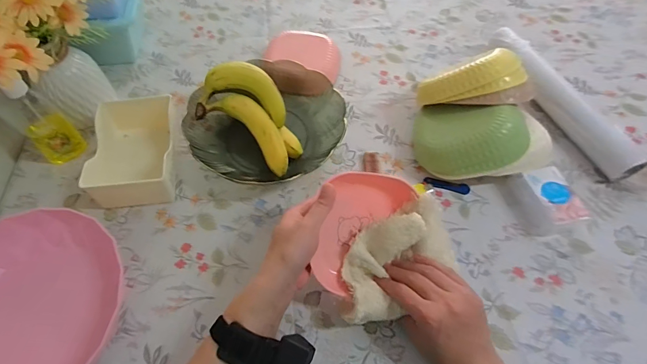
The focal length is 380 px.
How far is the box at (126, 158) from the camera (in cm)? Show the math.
Edge pixels: (126, 99), (126, 207)
Real size ≈ 16.3 cm
Apparent size = 207 − 99 = 108 px
Depth = focal length × real size / apparent size = 380 × 16.3 / 108 = 57.4 cm
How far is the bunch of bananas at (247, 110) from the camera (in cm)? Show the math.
Edge pixels: (203, 79), (302, 150)
Real size ≈ 18.2 cm
Apparent size = √((302 − 203)² + (150 − 79)²) = 122 px
Depth = focal length × real size / apparent size = 380 × 18.2 / 122 = 56.7 cm
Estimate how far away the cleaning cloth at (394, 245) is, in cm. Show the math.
Edge pixels: (342, 317), (454, 252)
Real size ≈ 14.9 cm
Apparent size = √((454 − 342)² + (317 − 252)²) = 129 px
Depth = focal length × real size / apparent size = 380 × 14.9 / 129 = 43.9 cm
